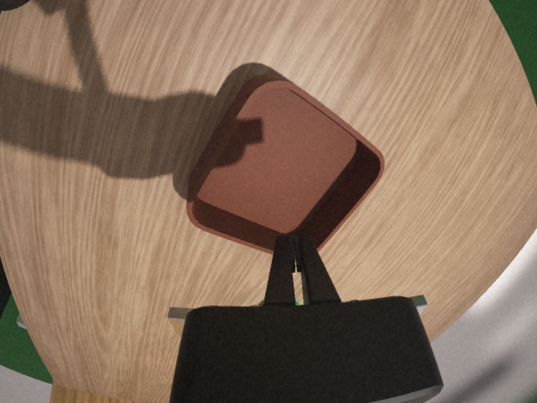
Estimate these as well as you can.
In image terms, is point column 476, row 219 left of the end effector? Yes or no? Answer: no
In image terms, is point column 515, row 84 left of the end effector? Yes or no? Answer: no
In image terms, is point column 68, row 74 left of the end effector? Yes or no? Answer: yes
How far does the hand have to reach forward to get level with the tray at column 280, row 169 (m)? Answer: 0.092 meters
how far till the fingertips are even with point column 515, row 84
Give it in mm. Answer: 168 millimeters
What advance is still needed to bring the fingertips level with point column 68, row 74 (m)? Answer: 0.062 meters
